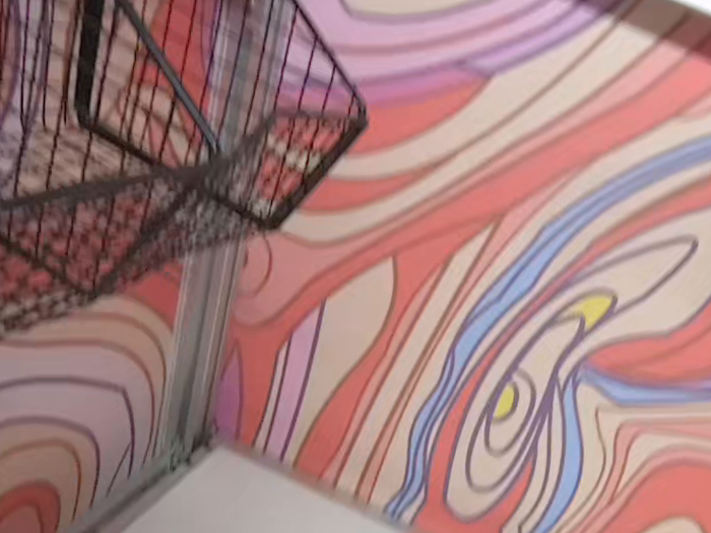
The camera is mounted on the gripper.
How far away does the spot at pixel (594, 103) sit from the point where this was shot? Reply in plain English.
The depth of the spot at pixel (594, 103) is 0.501 m.
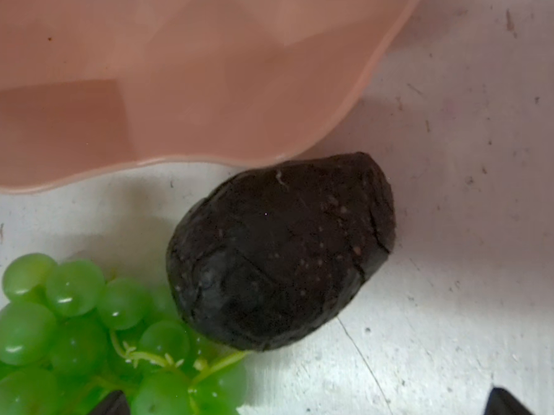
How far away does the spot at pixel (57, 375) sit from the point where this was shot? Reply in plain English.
The depth of the spot at pixel (57, 375) is 0.149 m.
